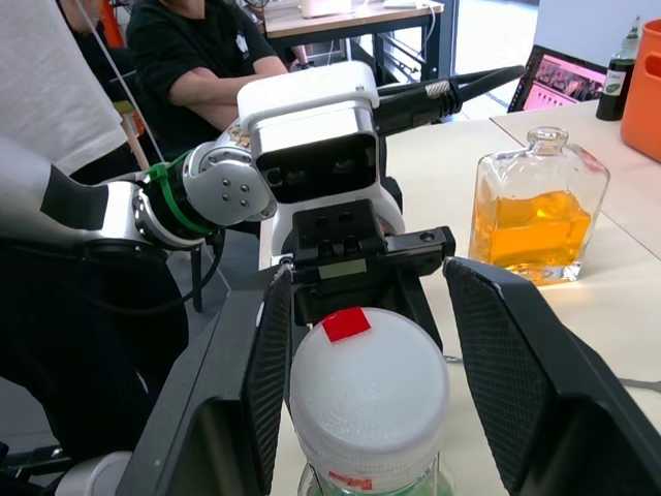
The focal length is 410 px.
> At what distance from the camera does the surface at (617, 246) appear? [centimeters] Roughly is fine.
41 centimetres.
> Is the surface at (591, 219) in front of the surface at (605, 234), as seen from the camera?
Yes.
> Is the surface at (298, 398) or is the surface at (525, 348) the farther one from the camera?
The surface at (298, 398).
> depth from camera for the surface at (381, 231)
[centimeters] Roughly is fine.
17 centimetres.
